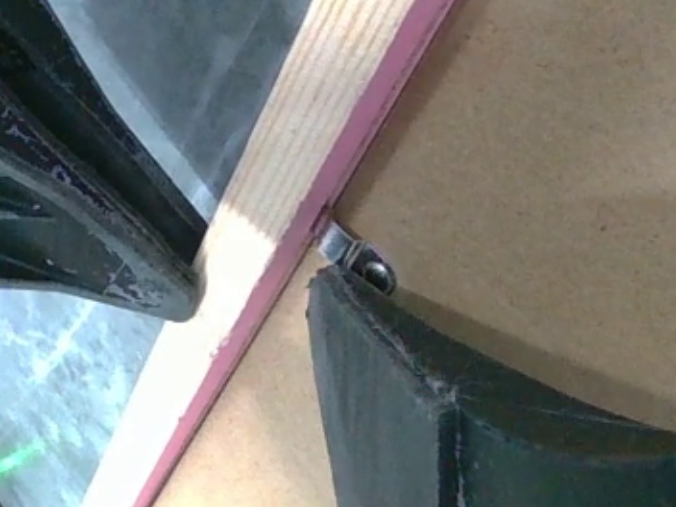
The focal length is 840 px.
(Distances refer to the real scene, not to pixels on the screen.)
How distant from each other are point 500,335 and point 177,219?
0.065m

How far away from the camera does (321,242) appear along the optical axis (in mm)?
151

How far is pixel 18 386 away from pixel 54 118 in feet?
0.670

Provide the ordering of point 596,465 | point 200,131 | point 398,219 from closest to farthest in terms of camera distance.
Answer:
point 596,465
point 398,219
point 200,131

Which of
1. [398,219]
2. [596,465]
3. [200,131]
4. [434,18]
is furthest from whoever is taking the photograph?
[200,131]

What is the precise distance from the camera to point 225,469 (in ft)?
0.662

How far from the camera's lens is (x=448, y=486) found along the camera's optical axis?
83 millimetres

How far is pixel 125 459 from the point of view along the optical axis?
0.224 metres

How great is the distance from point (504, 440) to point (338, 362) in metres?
0.055

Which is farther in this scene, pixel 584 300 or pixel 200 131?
pixel 200 131

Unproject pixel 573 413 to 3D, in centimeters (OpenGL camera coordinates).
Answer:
(2.1, -1.5, -8.7)

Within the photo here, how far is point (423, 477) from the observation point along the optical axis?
9.1 centimetres

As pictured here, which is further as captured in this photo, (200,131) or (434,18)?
(200,131)

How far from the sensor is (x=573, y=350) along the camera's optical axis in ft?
0.421

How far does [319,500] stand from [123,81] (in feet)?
0.350

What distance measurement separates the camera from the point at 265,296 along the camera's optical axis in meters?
0.163

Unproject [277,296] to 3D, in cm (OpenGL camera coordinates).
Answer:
(-1.2, -0.8, -16.4)

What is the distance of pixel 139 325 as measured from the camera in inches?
9.19

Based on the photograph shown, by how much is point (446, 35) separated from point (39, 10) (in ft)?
0.237

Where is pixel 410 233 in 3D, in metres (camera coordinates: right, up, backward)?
(0.011, 0.004, -0.141)

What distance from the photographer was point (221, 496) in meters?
0.207

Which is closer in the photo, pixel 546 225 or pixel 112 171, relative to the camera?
pixel 546 225
